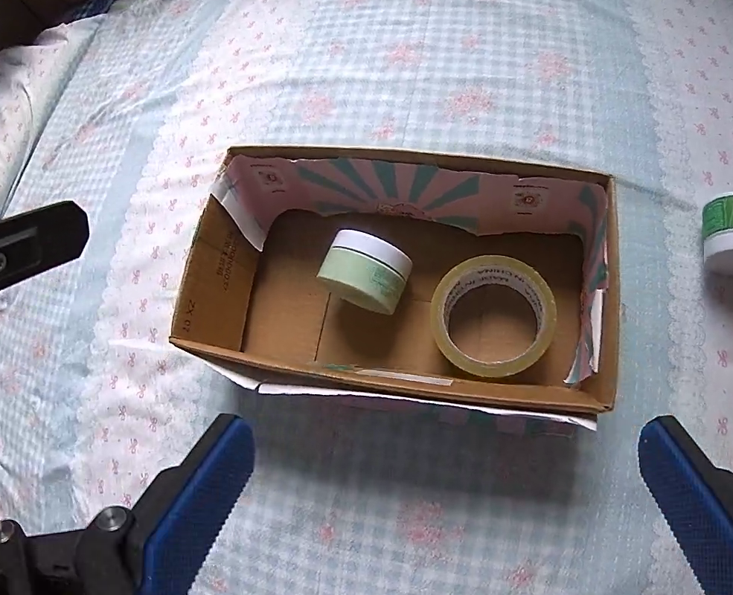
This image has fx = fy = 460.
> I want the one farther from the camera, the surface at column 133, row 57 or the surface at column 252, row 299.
the surface at column 133, row 57
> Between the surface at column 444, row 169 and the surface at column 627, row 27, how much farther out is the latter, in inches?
2.7in
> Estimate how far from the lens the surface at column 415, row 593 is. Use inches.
12.0in
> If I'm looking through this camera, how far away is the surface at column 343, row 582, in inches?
12.6in
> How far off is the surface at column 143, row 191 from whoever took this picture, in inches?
19.5in
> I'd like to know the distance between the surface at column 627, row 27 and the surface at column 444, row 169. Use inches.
12.4in
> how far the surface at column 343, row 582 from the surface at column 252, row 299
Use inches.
10.2in
